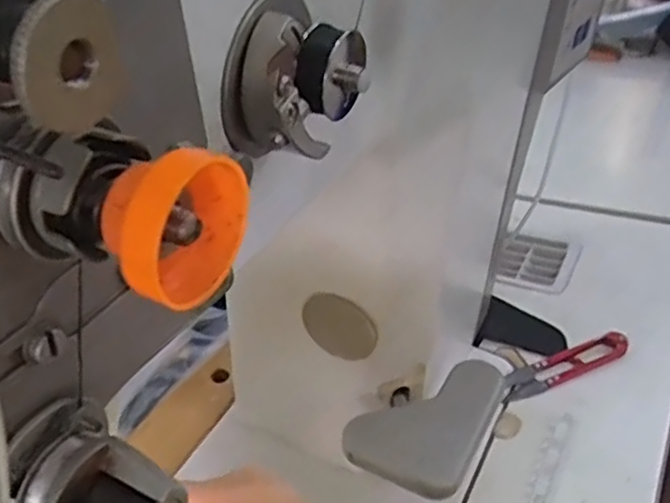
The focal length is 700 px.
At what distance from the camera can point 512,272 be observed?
2.126 feet

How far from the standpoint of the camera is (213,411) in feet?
1.704

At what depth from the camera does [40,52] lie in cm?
8.1

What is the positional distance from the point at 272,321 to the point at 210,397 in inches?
5.18

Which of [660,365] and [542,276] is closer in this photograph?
[660,365]

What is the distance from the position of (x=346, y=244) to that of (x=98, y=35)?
0.923ft

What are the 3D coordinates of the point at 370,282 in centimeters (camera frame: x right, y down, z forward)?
(1.9, 1.7, 37.3)

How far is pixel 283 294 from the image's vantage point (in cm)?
41.1

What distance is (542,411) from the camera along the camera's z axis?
20.17 inches

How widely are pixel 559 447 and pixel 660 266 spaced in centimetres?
21.1

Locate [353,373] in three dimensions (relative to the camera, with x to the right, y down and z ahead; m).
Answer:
(0.011, 0.073, 0.420)

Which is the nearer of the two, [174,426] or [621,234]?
[174,426]

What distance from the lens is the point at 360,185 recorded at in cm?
33.9

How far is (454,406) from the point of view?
16.50 inches

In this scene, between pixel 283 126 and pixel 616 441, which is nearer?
pixel 283 126

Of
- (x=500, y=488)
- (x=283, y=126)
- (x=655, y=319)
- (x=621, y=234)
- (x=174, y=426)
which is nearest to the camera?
(x=283, y=126)

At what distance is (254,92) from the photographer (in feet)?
0.514

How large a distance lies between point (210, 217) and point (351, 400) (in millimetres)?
337

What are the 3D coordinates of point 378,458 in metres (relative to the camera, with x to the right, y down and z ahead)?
(0.024, 0.114, 0.389)

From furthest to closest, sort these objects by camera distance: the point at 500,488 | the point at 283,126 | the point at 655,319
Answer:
the point at 655,319
the point at 500,488
the point at 283,126

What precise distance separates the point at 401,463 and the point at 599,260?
0.331 meters

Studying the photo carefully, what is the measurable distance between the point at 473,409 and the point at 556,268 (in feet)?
0.893

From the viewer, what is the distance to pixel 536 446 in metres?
0.489
